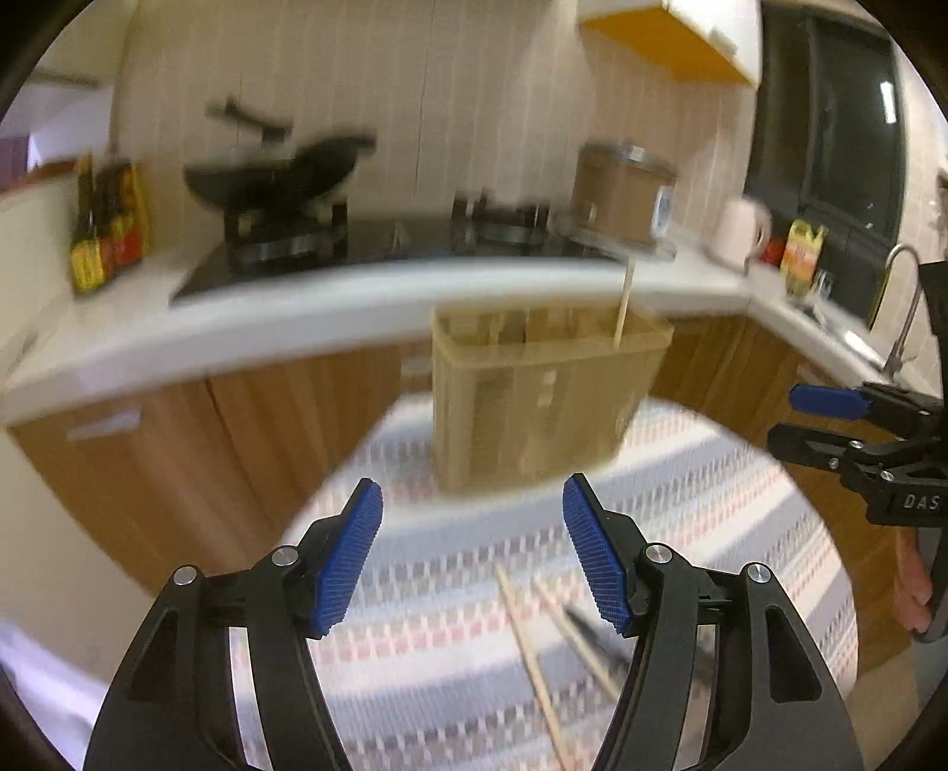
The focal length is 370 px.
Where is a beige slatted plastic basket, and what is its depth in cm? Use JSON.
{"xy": [538, 394], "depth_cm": 24.5}
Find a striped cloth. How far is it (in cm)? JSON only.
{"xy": [422, 675], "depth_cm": 18.3}
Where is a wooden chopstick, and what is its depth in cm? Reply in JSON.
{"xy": [508, 598], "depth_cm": 23.4}
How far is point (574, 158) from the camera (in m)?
0.919
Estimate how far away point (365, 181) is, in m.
0.755
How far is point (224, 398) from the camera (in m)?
0.346
